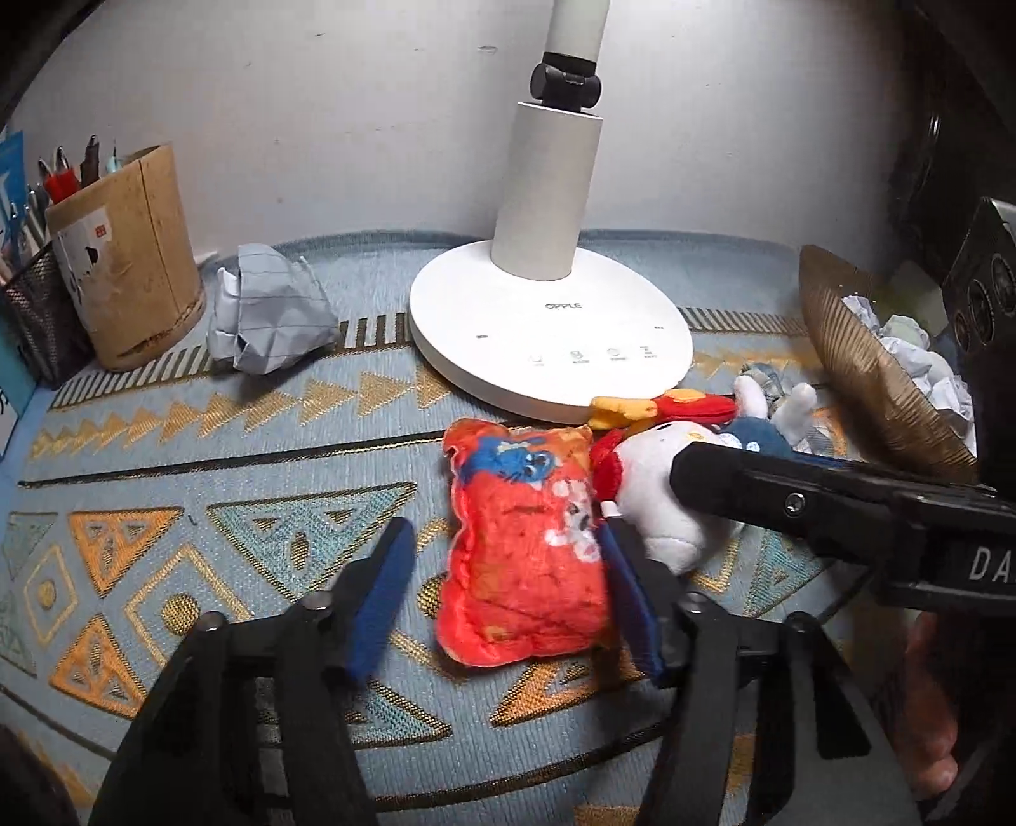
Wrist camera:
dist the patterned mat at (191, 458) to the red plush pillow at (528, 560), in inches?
approx. 5.7 inches

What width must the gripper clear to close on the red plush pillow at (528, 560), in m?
approx. 0.042 meters

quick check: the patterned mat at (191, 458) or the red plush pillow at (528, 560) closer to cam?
the red plush pillow

